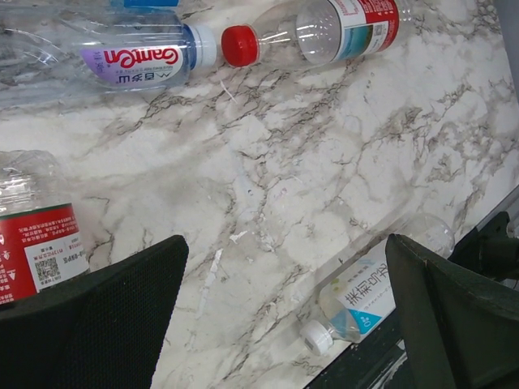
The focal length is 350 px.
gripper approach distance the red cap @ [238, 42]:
20cm.
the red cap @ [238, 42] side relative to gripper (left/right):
Left.
